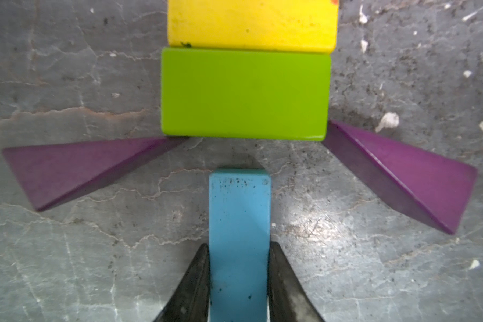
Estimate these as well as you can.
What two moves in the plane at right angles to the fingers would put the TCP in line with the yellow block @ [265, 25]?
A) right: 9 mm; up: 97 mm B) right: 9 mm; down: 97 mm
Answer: A
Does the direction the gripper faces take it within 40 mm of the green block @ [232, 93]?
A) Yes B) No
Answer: B
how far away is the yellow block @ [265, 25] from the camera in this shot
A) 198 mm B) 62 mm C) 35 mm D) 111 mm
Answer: B
